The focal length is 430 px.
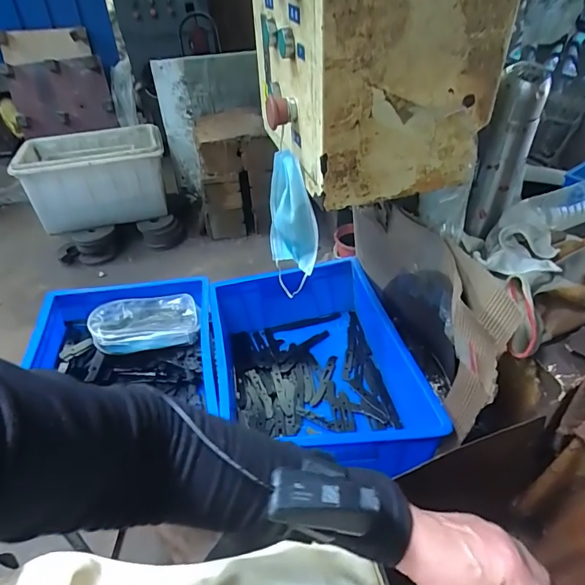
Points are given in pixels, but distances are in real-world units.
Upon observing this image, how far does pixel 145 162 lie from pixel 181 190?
48.2 cm

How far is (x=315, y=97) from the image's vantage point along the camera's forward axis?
43.8cm

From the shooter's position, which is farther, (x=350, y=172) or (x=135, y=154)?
(x=135, y=154)

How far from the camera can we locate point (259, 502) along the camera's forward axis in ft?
1.017

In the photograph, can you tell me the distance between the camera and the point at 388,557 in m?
0.324

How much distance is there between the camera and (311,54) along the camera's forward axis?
0.421 meters

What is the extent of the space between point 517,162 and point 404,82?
242mm

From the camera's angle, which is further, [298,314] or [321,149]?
[298,314]

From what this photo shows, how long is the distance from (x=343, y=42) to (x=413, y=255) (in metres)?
0.342

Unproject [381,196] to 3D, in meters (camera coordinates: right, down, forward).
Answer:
(0.106, -0.114, 0.509)

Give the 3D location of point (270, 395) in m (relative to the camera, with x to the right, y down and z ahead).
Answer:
(-0.040, 0.185, 0.766)

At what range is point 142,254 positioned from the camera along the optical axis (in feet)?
7.402

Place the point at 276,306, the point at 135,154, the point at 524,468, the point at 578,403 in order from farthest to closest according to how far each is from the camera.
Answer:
the point at 135,154, the point at 276,306, the point at 524,468, the point at 578,403

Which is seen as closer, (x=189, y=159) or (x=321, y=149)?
(x=321, y=149)

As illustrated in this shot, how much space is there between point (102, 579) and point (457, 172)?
1.894 feet

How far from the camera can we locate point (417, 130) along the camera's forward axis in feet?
1.534

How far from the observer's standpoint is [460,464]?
54.1 centimetres

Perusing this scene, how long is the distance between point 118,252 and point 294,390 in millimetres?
1760

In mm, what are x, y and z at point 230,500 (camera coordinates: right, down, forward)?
(-45, 149, 307)

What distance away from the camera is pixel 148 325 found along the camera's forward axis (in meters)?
0.801

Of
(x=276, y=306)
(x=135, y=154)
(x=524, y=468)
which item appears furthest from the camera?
(x=135, y=154)

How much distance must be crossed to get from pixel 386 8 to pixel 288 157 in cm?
19.9

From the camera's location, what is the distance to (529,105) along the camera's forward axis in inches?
20.78
